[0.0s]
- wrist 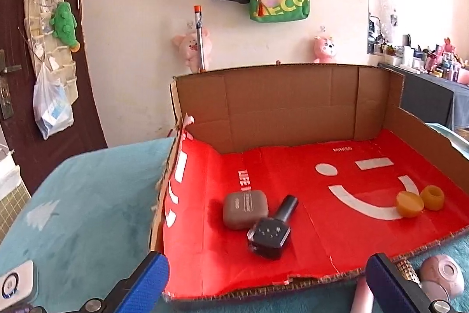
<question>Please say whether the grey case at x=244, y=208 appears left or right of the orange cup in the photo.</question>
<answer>left</answer>
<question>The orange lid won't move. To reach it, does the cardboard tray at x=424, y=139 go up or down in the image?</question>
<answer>down</answer>
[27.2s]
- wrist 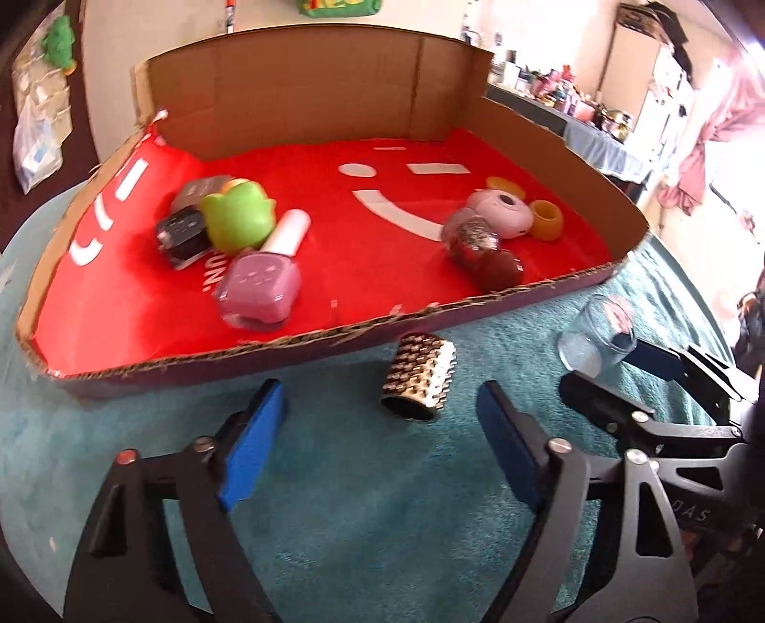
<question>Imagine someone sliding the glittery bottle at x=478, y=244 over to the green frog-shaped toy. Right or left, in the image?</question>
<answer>left</answer>
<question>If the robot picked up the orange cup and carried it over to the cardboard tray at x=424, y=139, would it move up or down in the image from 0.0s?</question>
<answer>up</answer>
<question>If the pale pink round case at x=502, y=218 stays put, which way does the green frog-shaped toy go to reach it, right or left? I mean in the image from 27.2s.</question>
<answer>right</answer>
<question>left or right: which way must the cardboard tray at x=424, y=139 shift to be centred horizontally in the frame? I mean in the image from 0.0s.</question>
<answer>left</answer>
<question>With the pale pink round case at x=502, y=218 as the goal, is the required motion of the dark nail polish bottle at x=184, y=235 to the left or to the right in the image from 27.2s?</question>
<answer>right</answer>
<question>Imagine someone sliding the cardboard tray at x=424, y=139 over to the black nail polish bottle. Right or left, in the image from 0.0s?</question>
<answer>left</answer>
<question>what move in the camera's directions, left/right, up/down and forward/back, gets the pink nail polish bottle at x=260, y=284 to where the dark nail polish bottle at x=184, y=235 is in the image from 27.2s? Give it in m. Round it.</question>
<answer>0.06 to the left, 0.03 up, 0.02 forward</answer>
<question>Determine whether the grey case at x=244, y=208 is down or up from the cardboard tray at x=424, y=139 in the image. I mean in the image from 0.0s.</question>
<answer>down</answer>
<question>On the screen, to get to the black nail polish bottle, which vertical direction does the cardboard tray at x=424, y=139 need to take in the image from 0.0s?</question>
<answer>down</answer>
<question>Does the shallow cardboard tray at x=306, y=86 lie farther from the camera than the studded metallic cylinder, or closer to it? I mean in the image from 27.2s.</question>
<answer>farther</answer>
